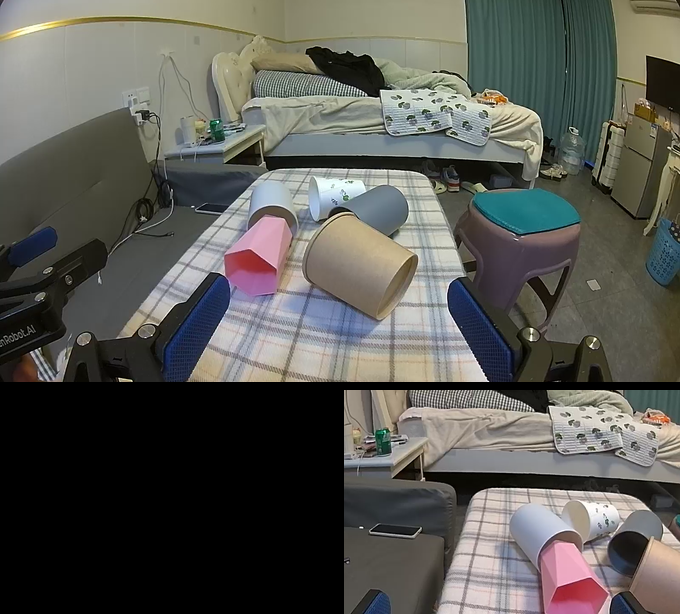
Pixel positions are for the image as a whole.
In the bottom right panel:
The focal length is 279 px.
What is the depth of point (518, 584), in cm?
35.1
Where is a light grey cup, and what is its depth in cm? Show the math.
Location: (541, 536)
Edge pixels: (523, 551), (561, 520)
Span in the image = √((561 − 523)² + (551 − 520)²) = 49 px
True span ≈ 6.5 cm
Distance from the camera = focal length × true span / span in the image = 279 × 6.5 / 49 = 37.0 cm
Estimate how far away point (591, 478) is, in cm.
170.0
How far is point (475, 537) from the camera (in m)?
0.45
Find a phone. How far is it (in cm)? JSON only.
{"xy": [395, 530], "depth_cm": 84.2}
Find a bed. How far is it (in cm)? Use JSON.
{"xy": [532, 432], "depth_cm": 149.4}
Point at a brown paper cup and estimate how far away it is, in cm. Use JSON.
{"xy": [672, 584], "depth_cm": 25.0}
